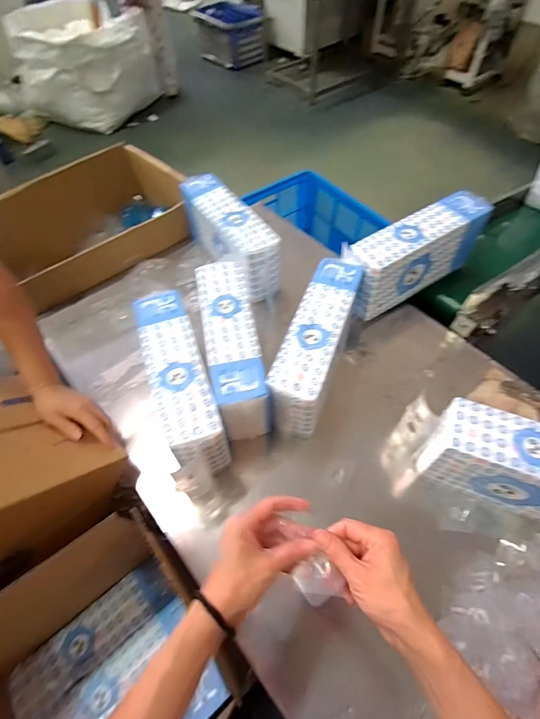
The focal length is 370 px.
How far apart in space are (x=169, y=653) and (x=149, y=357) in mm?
432

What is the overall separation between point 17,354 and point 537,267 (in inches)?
45.44

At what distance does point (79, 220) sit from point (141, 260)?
42.0 centimetres

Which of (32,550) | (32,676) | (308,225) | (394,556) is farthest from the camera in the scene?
(308,225)

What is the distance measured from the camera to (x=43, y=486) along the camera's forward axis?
22.74 inches

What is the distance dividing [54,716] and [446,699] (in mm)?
675

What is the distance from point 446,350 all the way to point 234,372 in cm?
51.2

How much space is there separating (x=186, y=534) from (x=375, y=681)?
43.1 cm

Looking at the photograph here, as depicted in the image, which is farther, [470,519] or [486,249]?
[486,249]

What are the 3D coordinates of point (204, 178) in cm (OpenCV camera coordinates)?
(-17.2, -47.7, 96.5)

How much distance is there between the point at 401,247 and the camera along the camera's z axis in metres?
0.755

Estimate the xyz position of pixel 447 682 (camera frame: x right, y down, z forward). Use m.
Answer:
(0.153, 0.277, 0.315)

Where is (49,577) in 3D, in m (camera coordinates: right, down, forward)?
(-0.382, 0.378, 0.636)

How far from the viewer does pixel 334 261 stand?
30.12 inches

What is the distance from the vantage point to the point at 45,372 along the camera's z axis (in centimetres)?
67.9

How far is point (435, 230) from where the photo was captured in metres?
0.785

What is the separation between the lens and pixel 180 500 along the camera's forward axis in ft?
2.659

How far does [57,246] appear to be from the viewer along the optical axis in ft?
4.048

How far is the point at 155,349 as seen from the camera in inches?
25.69

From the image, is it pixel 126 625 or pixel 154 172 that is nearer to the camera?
pixel 126 625

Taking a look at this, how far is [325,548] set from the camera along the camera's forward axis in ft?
1.278

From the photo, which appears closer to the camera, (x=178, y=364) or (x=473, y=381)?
(x=178, y=364)

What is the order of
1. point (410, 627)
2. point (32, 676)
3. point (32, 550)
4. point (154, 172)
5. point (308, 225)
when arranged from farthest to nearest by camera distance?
point (308, 225) → point (154, 172) → point (32, 676) → point (32, 550) → point (410, 627)
